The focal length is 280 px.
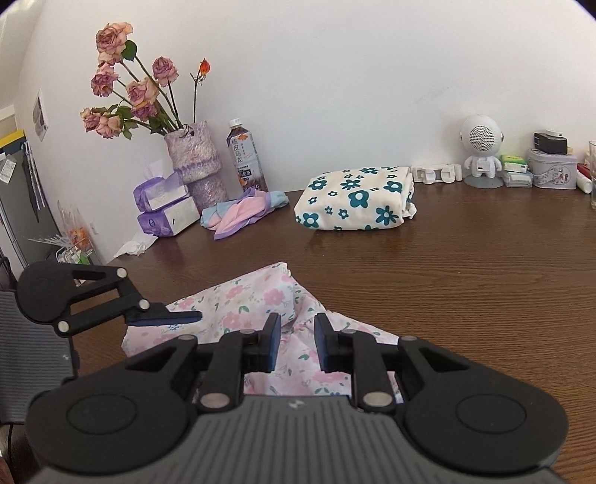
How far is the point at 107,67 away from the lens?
0.43m

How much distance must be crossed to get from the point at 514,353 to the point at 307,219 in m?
0.33

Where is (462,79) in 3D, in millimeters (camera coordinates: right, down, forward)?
(318, -334, 393)

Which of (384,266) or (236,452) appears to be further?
(384,266)

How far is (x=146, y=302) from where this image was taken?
176 mm

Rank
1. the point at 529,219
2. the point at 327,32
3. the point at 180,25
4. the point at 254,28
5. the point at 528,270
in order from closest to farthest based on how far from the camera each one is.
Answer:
1. the point at 528,270
2. the point at 529,219
3. the point at 327,32
4. the point at 254,28
5. the point at 180,25

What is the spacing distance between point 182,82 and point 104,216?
1049 mm

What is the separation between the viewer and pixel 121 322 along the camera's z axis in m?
0.34

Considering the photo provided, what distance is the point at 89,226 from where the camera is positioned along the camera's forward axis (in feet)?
4.87

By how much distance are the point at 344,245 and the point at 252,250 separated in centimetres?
14.8

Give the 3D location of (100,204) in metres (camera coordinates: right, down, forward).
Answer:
(-1.109, -0.261, 1.262)

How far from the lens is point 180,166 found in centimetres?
65.2

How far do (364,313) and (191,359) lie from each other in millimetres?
193

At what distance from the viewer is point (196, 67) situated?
0.61 m

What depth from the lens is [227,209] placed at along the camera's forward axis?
1.874 feet

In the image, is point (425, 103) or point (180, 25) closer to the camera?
point (425, 103)

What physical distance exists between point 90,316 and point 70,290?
0.02m

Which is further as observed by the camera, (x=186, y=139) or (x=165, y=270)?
(x=186, y=139)

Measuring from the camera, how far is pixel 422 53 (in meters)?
0.40

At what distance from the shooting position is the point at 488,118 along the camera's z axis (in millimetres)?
371

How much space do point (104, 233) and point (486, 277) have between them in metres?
1.81

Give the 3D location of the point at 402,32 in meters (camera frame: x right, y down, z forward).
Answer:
(0.206, -0.430, 0.392)

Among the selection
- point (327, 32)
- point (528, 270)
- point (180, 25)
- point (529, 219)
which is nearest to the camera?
point (528, 270)
